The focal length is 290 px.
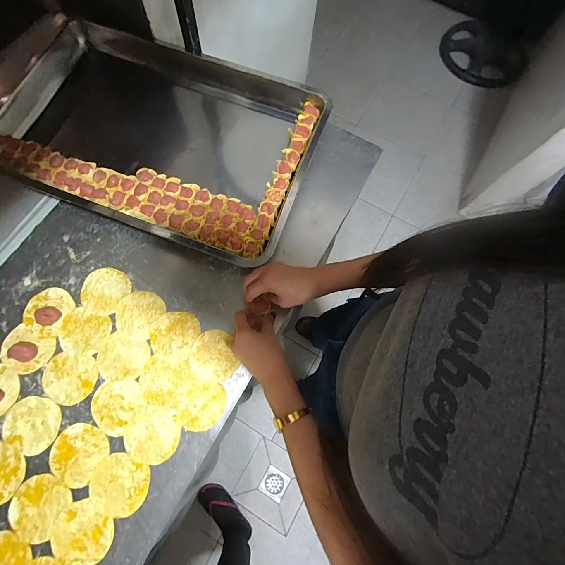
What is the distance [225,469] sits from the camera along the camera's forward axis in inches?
43.96

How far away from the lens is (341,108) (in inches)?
61.73

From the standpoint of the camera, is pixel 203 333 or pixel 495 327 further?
pixel 203 333

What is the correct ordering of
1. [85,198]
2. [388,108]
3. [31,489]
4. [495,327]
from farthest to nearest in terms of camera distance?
1. [388,108]
2. [85,198]
3. [31,489]
4. [495,327]

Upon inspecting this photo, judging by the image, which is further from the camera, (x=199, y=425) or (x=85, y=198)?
(x=85, y=198)

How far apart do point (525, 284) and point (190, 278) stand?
1.512 ft

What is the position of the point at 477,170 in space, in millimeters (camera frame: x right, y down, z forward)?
(959, -555, 1510)

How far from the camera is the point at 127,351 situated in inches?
18.60

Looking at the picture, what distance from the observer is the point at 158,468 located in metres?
0.427

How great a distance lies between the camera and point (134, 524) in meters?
0.403

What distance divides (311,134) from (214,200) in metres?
0.230

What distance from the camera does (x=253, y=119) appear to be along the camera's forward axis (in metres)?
0.631

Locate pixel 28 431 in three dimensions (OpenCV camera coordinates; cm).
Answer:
(-38.9, 22.7, 42.6)

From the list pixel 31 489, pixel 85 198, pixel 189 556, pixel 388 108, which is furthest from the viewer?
pixel 388 108

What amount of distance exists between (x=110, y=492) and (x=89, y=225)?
442 millimetres

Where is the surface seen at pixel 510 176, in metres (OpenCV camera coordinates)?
(0.932, -0.435, 1.263)

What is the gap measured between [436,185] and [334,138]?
1197 millimetres

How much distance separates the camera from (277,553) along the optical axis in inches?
41.77

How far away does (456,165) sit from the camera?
63.07 inches

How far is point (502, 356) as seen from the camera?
0.164 meters

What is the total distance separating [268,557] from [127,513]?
3.112 ft

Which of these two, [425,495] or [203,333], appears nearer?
[425,495]

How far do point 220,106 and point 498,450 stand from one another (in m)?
0.707
